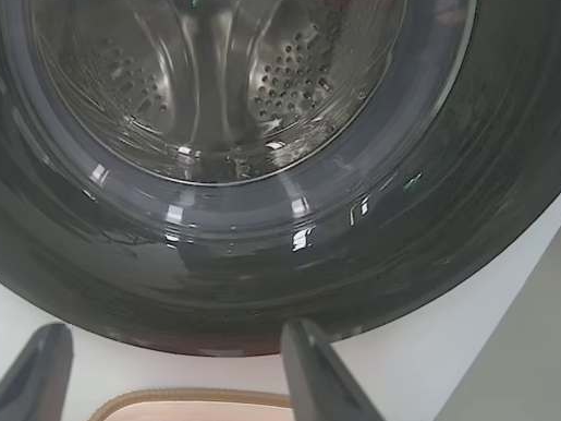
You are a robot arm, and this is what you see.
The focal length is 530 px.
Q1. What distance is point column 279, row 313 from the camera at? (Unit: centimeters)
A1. 45.8 cm

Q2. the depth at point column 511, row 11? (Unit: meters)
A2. 0.402 m

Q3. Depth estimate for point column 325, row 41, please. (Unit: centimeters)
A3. 42.9 cm

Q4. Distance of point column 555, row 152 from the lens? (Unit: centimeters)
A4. 41.9 cm

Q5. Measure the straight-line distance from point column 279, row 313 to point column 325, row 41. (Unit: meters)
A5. 0.217 m

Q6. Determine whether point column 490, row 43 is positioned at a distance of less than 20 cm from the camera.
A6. No

